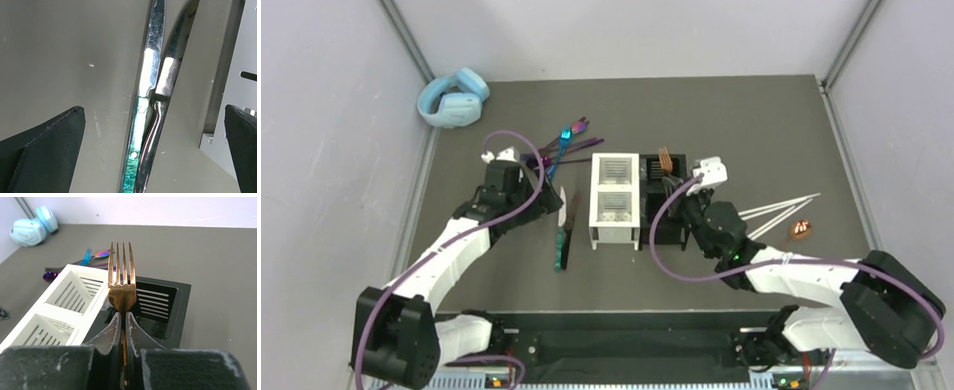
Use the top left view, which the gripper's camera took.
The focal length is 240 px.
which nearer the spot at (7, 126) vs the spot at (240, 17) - the spot at (7, 126)
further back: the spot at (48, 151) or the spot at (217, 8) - the spot at (217, 8)
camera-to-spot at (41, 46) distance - 0.198 m
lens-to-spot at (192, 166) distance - 0.277 m
